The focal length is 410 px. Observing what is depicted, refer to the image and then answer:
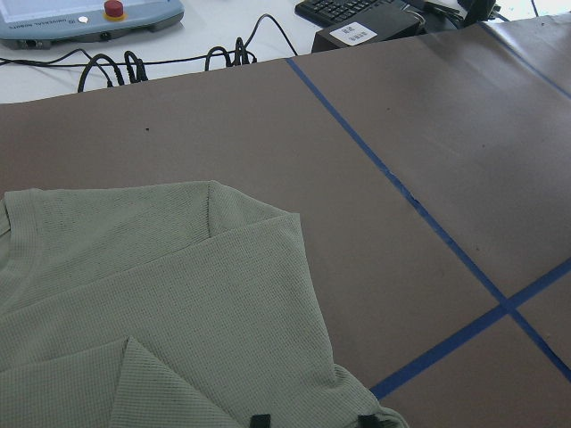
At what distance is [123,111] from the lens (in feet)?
1.435

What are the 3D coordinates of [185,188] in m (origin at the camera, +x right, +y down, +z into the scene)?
(-0.092, -0.025, 0.378)

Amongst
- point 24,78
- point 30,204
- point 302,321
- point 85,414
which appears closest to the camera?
point 85,414

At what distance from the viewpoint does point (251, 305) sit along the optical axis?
0.320 metres

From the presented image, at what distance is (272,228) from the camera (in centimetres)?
36.5

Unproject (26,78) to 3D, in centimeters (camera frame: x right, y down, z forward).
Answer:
(-37.5, -20.0, 59.6)

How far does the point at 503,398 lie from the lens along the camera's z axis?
313 millimetres

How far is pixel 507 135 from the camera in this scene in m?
0.537

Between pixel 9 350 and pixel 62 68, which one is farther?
pixel 62 68

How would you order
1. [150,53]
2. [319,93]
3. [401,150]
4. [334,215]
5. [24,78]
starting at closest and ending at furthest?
[334,215] → [401,150] → [319,93] → [24,78] → [150,53]

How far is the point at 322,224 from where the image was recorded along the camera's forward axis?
0.390 meters

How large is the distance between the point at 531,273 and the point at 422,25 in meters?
0.592

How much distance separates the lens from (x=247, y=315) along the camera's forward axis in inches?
12.40

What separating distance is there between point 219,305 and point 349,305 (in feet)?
0.346

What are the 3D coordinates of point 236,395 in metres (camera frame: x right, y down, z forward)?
(-0.033, 0.120, 0.277)

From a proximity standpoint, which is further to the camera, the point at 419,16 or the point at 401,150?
the point at 419,16

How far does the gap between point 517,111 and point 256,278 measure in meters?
0.468

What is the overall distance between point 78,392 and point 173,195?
0.175m

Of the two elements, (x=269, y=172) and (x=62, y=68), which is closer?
(x=269, y=172)

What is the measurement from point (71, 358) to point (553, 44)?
34.77 inches

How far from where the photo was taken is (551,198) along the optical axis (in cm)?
47.3

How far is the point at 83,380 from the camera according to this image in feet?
0.876

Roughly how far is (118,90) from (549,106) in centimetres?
58.7
